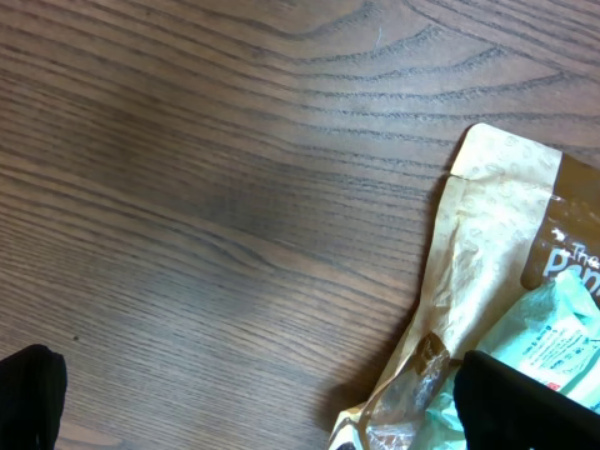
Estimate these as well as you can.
gap between jaw tips and the snack bag at <540, 218>?
Answer: around 16.8 cm
